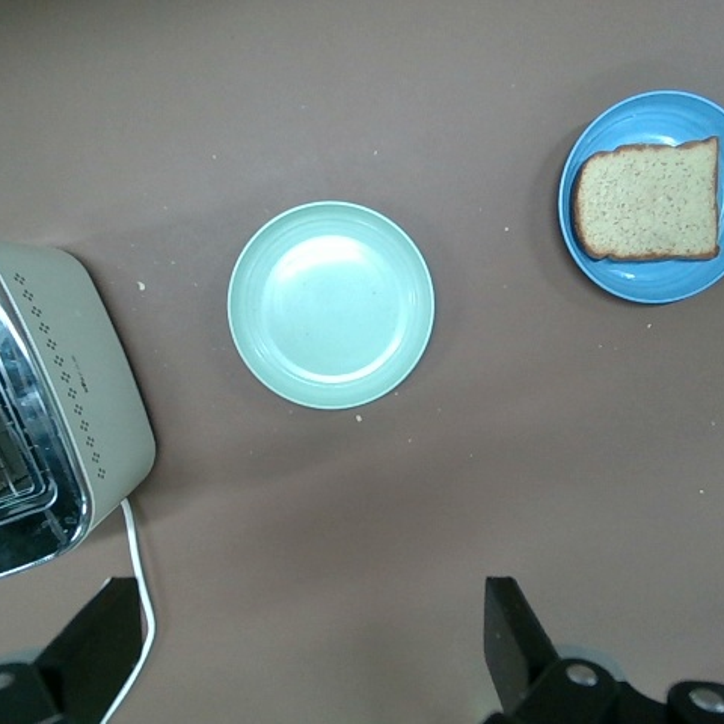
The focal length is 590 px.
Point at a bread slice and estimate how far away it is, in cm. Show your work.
Location: (643, 207)
Edges: (573, 200), (715, 198)
Size in pixels = sqrt((715 - 573)^2 + (200 - 198)^2) = 142 px
True size ≈ 13.6 cm
Distance = focal length * true size / size in pixels = 590 * 13.6 / 142 = 56.5 cm
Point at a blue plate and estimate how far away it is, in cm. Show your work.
Location: (659, 116)
Edges: (659, 91), (659, 302)
Size in pixels = 302 - 91 = 211 px
True size ≈ 20.0 cm
Distance = focal length * true size / size in pixels = 590 * 20.0 / 211 = 55.9 cm
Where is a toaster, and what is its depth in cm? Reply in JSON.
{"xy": [0, 331], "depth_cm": 40.1}
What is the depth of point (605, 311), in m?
0.593
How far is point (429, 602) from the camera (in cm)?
63.3
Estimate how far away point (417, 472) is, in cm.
61.2
